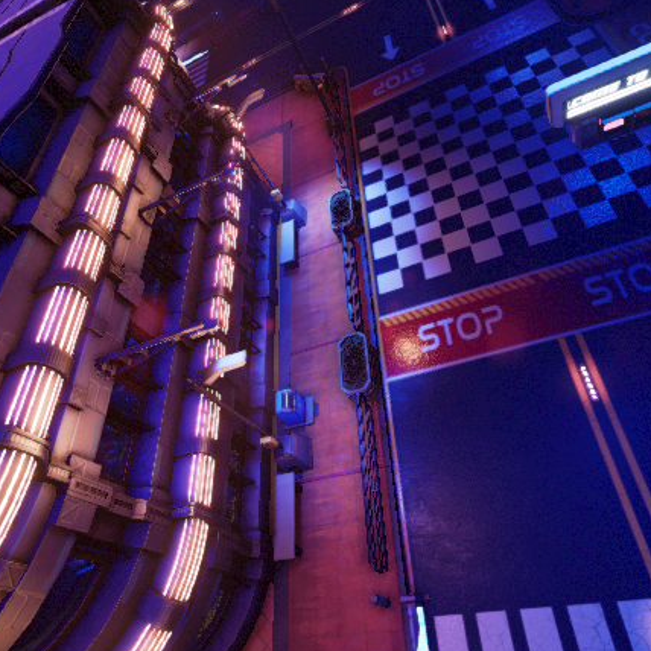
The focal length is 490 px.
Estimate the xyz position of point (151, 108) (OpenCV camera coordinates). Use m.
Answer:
(-5.32, -6.61, 14.82)

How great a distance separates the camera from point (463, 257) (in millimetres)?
17850

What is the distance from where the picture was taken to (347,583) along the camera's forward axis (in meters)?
13.4

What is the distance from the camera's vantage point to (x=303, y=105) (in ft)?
93.7

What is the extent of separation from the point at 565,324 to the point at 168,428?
1183cm

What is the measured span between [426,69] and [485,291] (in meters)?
14.9

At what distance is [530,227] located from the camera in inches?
681

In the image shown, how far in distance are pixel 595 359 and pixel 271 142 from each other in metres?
21.0

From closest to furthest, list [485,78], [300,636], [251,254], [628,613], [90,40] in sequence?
[628,613], [300,636], [90,40], [251,254], [485,78]

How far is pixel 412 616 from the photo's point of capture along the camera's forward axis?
1226 centimetres

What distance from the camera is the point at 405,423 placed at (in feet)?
50.4

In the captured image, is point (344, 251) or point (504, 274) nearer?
point (504, 274)

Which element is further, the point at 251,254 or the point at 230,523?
the point at 251,254

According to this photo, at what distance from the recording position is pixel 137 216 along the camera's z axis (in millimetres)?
13577

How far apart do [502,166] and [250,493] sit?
15.5 metres

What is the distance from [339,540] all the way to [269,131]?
2314cm

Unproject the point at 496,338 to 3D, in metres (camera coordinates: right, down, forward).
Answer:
(5.44, 0.42, 15.58)

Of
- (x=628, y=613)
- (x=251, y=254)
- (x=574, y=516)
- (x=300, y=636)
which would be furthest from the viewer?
(x=251, y=254)

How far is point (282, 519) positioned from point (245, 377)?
5365 mm

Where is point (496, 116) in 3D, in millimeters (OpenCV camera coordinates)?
(7361, -9010, 21143)

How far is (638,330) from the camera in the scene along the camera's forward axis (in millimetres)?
13836

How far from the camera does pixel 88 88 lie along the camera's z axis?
518 inches

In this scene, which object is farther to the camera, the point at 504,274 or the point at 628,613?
the point at 504,274
